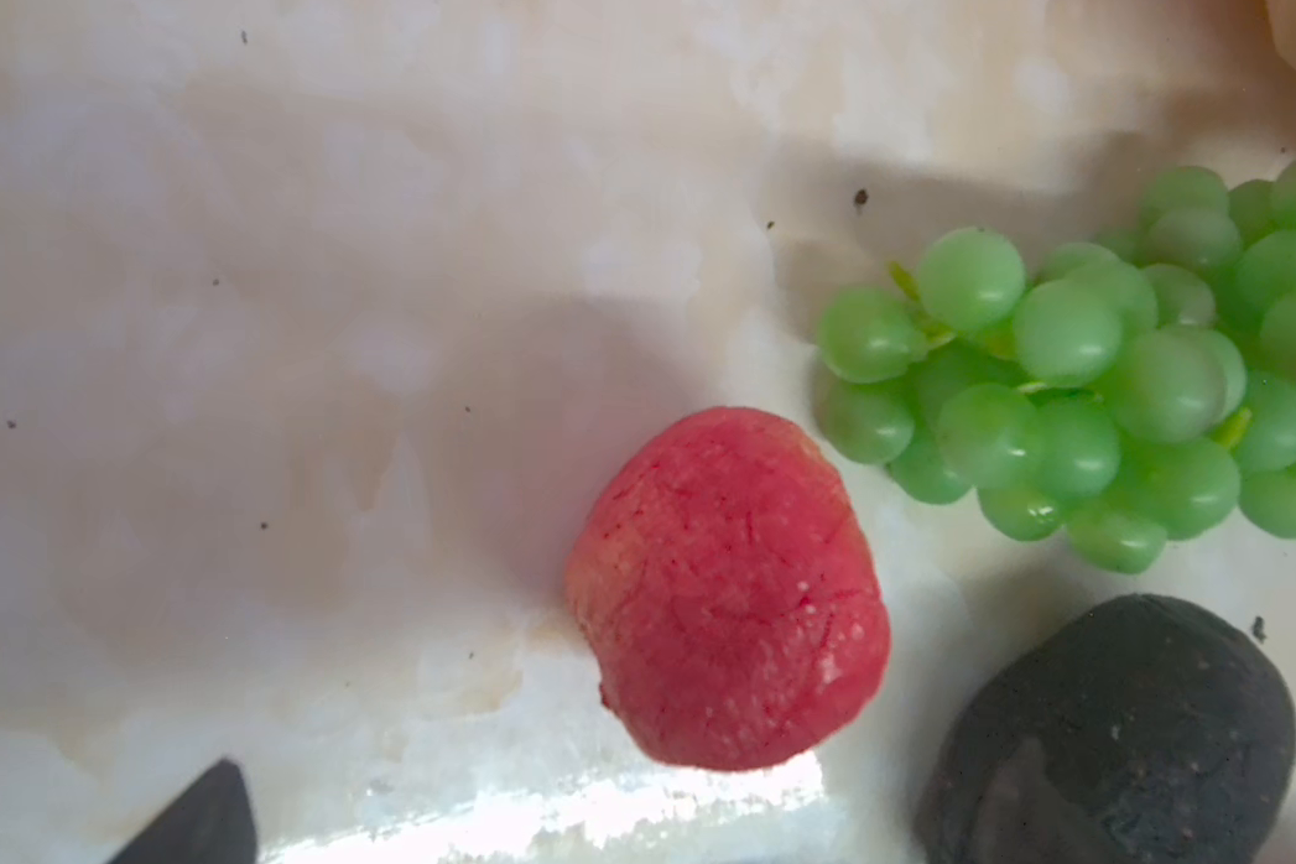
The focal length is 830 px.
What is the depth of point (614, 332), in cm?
17.2
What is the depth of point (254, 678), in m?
0.147
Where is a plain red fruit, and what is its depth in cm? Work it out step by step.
Position in the image: (719, 565)
Edge pixels: (587, 640), (865, 544)
Apparent size = √((865 - 587)² + (640 - 544)²) = 294 px
Physical size ≈ 4.7 cm
Distance = focal length × physical size / apparent size = 830 × 4.7 / 294 = 13.3 cm
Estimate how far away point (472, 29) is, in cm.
16.5
